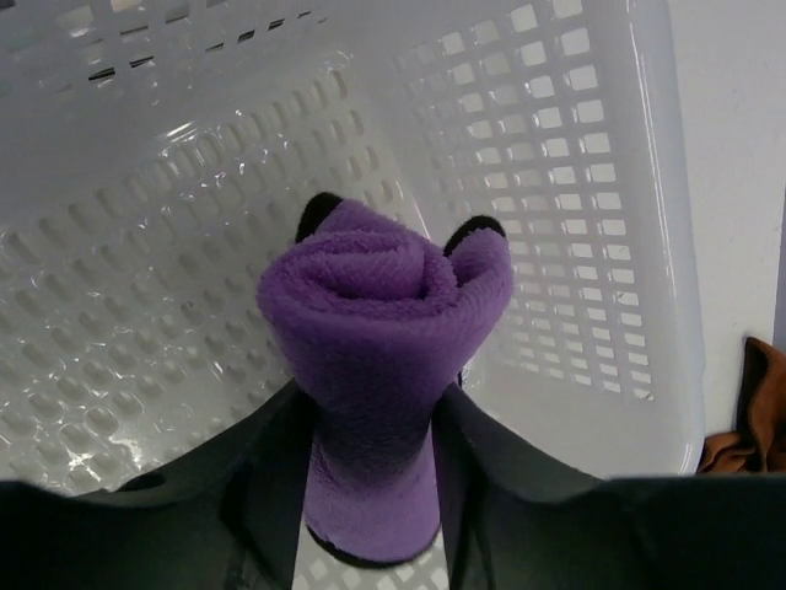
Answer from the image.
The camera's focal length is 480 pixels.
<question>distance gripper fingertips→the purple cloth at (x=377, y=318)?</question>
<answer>~0.058 meters</answer>
